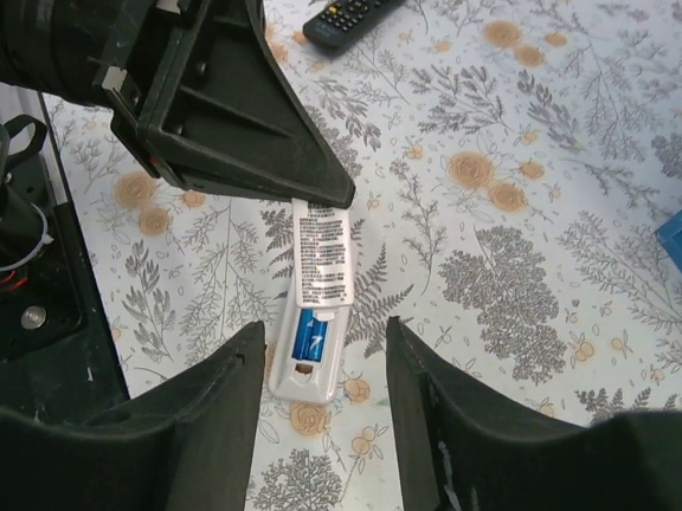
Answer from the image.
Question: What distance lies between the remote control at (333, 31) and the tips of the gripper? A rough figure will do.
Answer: 41 cm

